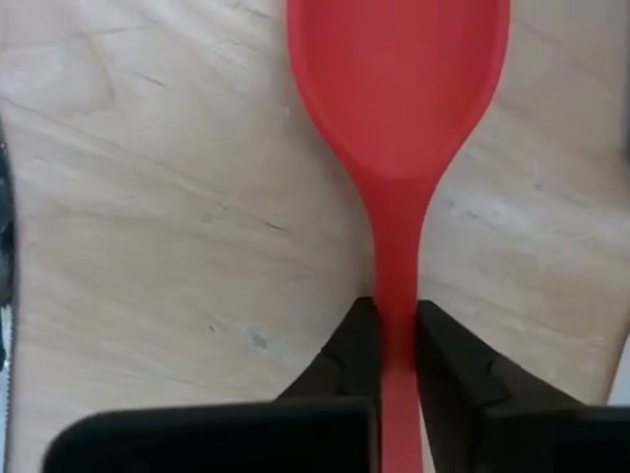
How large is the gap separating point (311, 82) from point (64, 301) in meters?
0.077

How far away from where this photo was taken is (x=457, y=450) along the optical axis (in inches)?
2.57

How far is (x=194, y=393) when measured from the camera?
114 millimetres

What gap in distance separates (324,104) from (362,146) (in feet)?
0.039

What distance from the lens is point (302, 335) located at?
11.2 cm

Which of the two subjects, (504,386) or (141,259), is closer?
(504,386)

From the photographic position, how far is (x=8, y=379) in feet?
0.358

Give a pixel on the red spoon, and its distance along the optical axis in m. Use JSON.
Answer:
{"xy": [395, 157], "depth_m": 0.091}

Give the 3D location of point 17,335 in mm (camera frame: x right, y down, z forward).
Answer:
(-70, 24, 107)

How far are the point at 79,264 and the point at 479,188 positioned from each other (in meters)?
0.098

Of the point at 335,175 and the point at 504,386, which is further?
the point at 335,175

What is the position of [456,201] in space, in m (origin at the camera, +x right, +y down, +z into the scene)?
(0.036, -0.009, 0.106)

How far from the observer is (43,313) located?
106 mm

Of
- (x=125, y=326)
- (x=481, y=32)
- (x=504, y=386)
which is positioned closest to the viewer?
(x=504, y=386)

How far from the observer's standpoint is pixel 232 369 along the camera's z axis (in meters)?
0.113

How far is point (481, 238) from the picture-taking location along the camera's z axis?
109 mm

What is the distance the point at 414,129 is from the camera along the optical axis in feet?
0.298

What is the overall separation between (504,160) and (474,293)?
0.036 meters
